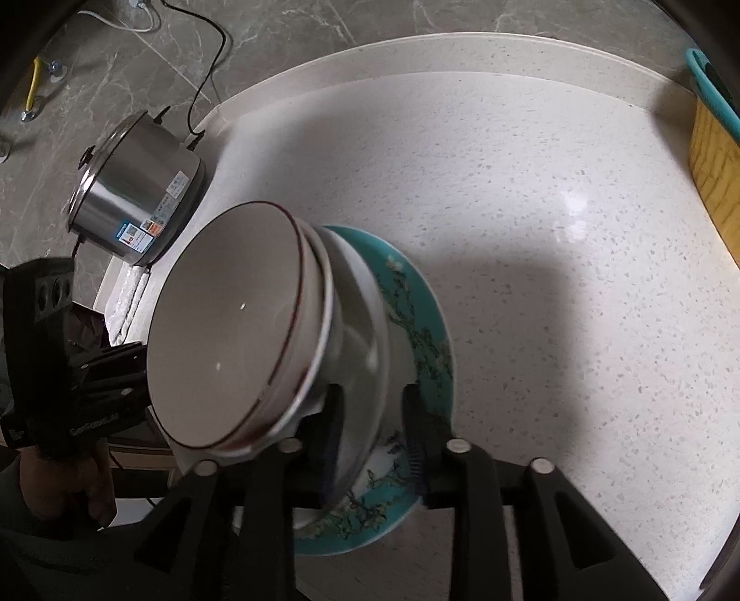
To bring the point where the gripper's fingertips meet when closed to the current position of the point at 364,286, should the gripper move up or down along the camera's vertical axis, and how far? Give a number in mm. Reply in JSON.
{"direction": "up", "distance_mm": 51}

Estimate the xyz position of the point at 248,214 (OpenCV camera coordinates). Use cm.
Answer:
(-6.3, -5.4, 13.0)

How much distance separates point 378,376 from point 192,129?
729mm

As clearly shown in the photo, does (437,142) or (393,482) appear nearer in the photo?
(393,482)

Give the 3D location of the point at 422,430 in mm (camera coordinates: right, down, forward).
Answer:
(17, 37, 88)

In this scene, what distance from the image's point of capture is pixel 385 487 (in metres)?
0.126

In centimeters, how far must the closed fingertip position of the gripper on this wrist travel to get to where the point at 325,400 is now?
3.2

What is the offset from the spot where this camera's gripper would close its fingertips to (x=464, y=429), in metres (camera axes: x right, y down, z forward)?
(0.052, 0.027, 0.017)

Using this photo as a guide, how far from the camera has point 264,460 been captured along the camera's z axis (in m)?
0.068

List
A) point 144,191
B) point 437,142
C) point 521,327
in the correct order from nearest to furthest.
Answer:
point 521,327, point 437,142, point 144,191

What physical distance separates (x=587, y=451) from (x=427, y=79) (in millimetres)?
425

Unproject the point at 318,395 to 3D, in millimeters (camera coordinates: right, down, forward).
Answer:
(-20, 29, 106)

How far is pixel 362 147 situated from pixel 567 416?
0.298 meters

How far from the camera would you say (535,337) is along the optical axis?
14.6cm

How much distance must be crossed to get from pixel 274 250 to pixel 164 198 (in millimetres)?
360

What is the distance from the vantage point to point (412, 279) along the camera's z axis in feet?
0.468

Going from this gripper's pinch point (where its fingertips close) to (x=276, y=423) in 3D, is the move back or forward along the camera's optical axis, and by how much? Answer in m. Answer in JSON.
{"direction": "back", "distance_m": 0.034}

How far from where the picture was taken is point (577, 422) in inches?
4.72

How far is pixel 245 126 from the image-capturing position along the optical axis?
0.445 metres

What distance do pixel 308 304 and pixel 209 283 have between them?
0.091 meters

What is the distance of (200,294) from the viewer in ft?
0.494

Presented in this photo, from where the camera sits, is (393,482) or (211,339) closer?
(393,482)

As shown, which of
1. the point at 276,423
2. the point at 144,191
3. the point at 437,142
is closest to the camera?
the point at 276,423

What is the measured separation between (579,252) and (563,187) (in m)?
0.060

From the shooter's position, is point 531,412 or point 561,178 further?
point 561,178

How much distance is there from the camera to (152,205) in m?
0.312

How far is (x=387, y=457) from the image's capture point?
137 millimetres
